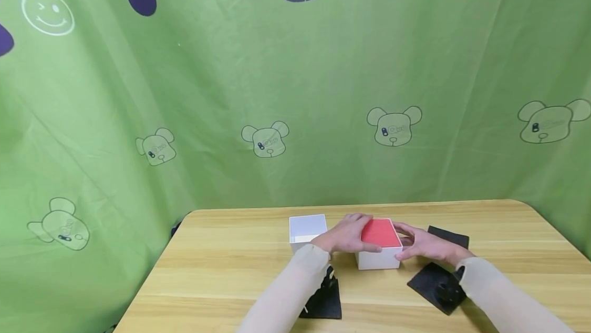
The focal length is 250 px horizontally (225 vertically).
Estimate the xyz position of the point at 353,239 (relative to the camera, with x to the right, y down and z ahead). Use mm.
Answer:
(116, 164, 525)

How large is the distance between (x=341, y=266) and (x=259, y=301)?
10.73 inches

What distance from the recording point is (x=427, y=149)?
2.204 feet

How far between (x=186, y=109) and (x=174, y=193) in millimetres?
314

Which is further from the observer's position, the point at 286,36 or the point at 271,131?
the point at 271,131

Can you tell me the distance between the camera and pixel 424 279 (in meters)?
0.565

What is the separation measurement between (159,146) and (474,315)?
2.717 ft

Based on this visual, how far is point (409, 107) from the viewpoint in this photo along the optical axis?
601 mm

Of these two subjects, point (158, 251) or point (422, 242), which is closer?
point (422, 242)

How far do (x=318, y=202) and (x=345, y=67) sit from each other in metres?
0.447

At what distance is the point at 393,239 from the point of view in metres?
0.561

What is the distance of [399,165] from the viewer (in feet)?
2.314

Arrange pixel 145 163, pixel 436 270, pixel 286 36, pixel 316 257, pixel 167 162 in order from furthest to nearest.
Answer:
1. pixel 167 162
2. pixel 145 163
3. pixel 436 270
4. pixel 286 36
5. pixel 316 257

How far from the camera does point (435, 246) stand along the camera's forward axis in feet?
1.732

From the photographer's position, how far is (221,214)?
835 millimetres

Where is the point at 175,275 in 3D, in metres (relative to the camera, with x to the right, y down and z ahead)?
(-0.311, 0.312, 0.637)

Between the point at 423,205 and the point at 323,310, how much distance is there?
441 mm

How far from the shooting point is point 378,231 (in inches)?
23.06

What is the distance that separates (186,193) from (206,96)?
38.3 centimetres

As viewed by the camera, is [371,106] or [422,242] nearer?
[422,242]

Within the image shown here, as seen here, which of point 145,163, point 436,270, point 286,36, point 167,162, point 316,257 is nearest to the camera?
point 316,257

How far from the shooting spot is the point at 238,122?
0.634 m

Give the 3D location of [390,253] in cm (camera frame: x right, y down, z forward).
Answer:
(19.9, 20.3, 55.2)
